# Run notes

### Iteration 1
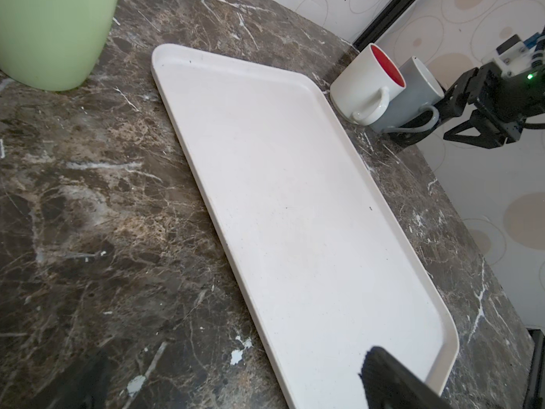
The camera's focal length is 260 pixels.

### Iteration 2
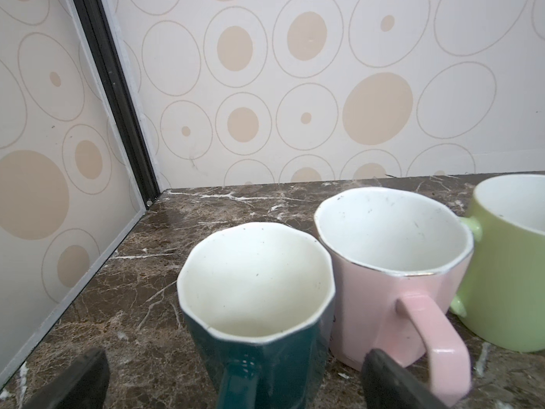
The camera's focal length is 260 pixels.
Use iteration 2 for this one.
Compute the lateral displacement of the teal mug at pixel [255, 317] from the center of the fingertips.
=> right by 1.7cm
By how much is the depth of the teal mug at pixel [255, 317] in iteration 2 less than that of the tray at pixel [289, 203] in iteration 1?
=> 7.1cm
